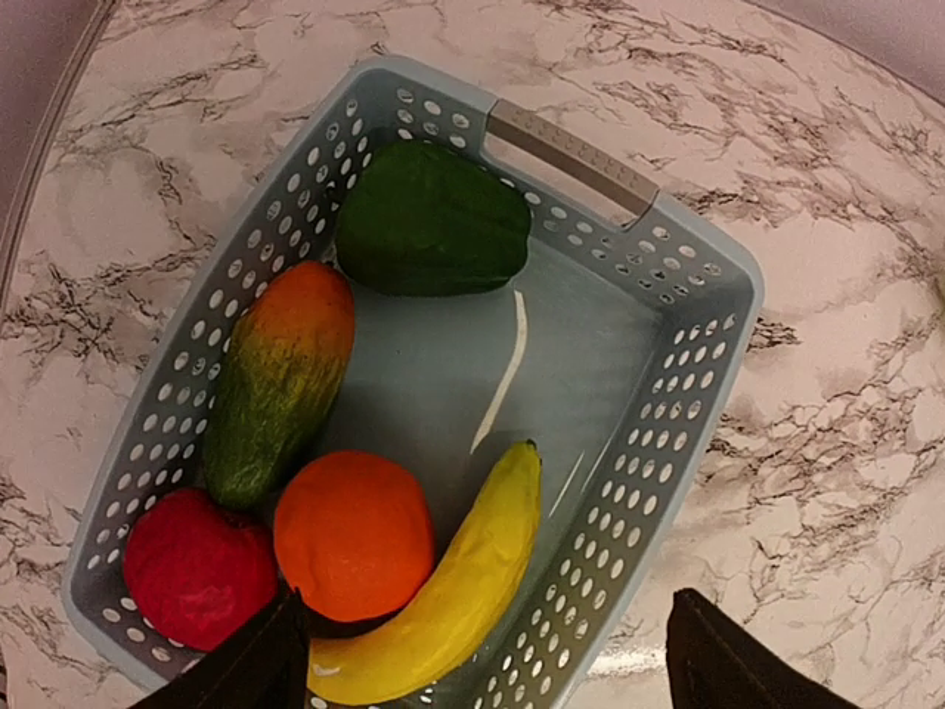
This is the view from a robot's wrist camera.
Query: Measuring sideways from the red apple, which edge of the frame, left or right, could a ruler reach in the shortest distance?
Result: Left.
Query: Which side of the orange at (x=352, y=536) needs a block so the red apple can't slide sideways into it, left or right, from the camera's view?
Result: Left.
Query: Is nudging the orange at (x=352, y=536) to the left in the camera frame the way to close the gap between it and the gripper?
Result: No.
